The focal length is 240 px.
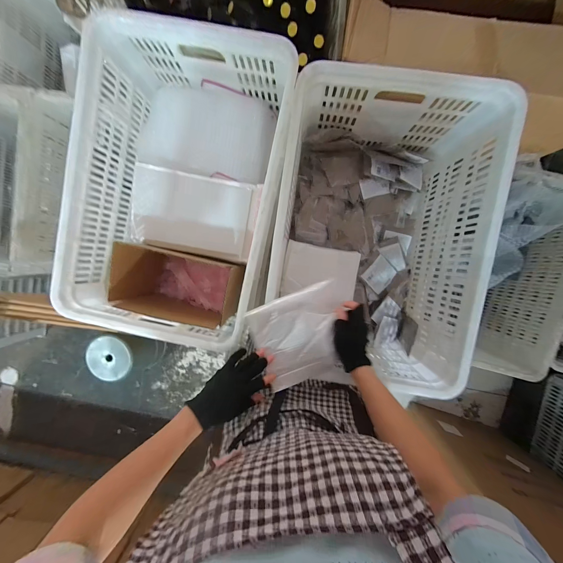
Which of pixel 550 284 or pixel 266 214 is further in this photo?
pixel 550 284

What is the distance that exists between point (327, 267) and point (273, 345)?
0.891ft

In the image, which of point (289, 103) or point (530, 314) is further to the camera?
point (530, 314)

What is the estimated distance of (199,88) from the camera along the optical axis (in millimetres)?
582

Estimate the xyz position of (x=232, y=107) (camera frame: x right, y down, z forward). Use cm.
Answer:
(-12.0, -42.6, 59.0)

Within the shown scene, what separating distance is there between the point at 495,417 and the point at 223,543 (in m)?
1.604

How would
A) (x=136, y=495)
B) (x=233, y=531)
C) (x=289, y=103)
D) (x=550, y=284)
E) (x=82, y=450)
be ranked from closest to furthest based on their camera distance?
(x=233, y=531)
(x=136, y=495)
(x=289, y=103)
(x=550, y=284)
(x=82, y=450)

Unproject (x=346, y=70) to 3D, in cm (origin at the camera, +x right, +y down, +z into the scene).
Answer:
(12.0, -38.8, 44.4)

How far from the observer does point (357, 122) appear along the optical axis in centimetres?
58.0

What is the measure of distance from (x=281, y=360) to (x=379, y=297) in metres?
0.371

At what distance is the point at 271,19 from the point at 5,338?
5.337ft

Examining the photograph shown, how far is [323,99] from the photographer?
521 millimetres

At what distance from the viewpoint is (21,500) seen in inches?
40.79

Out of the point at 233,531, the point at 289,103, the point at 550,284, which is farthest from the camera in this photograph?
the point at 550,284

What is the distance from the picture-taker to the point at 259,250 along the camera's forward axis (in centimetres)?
48.0

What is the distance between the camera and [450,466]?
2.651ft

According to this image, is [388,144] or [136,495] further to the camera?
[388,144]

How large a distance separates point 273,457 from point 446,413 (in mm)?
1371

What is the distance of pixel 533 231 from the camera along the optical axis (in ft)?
2.163

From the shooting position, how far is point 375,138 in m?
0.647

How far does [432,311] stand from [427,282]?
88 mm

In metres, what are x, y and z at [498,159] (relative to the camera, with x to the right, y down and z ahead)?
(0.412, -0.232, 0.459)

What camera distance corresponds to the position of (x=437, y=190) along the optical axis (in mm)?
650
